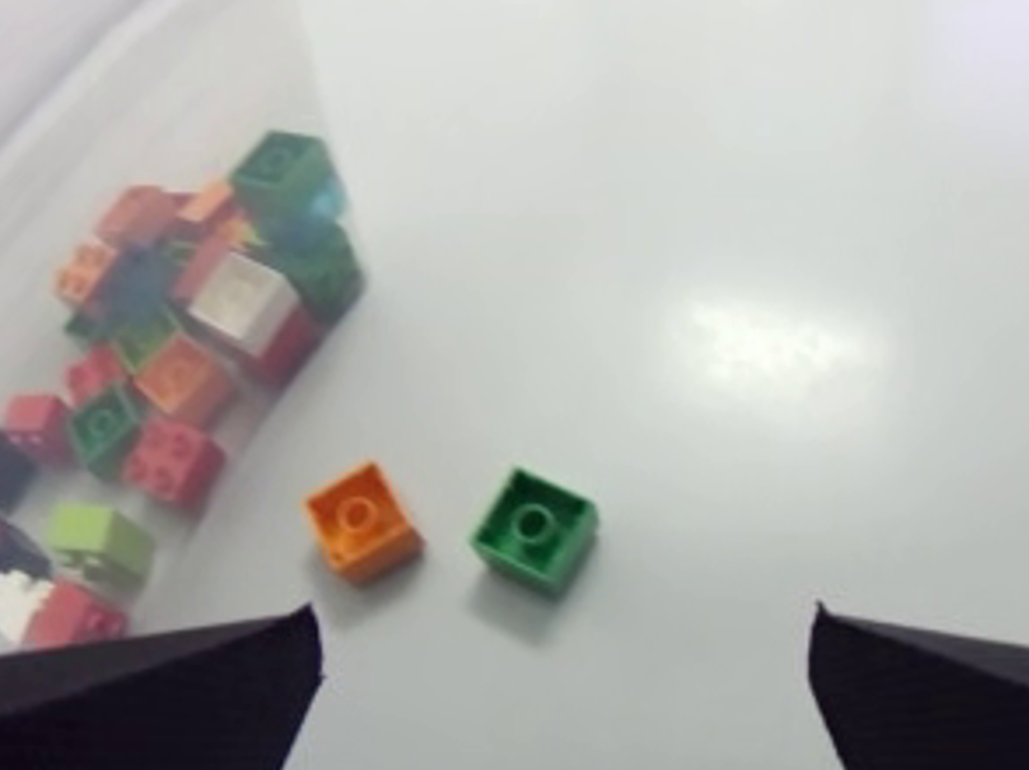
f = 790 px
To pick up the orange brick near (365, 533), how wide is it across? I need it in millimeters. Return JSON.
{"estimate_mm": 32}

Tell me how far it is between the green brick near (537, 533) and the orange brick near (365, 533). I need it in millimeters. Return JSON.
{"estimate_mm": 60}

